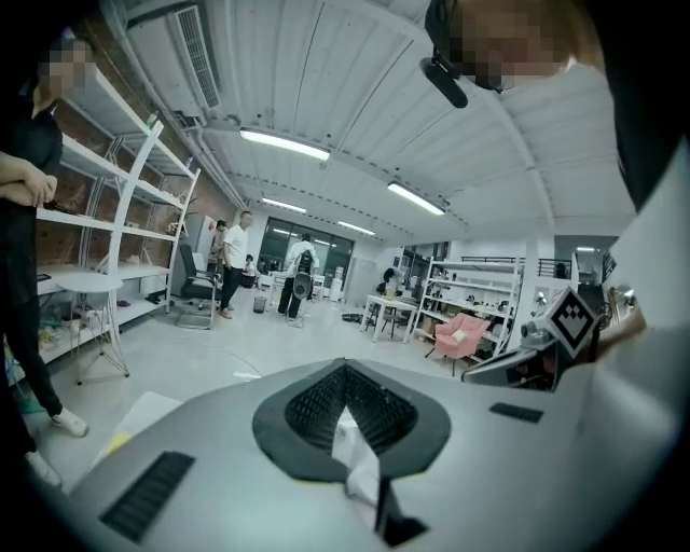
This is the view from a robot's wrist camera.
camera to the surface at (444, 180) distance pls
In m, please. Number only.
Answer: 2.12
Would the surface at (207, 349) be farther from the viewpoint than the surface at (479, 235)? True or false?
Answer: False
Give me the depth of the surface at (405, 315). In m, please. Number only.
Answer: 4.31
Depth to the surface at (232, 244), please. In m, please. Number only.
Answer: 2.04
Check whether the distance from the camera to the surface at (242, 150) exceeds 4.2 meters. True or false?
Answer: False
camera to the surface at (220, 179) distance pls
In m, please. Number only.
Answer: 2.74
